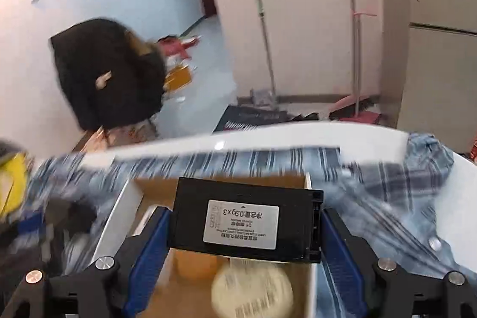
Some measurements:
Pretend the robot grabs the white label and brings it to the plaid shirt at x=384, y=203. Does the gripper carry it left or right in the frame? Format: JSON Answer: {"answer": "right"}
The gripper's maximum opening is 0.008 meters. Is the white label narrow enough to go between the fingers? Format: JSON Answer: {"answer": false}
Tell me whether the white label has to head closer to the camera or farther from the camera to reach the plaid shirt at x=384, y=203. Format: JSON Answer: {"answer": "farther"}
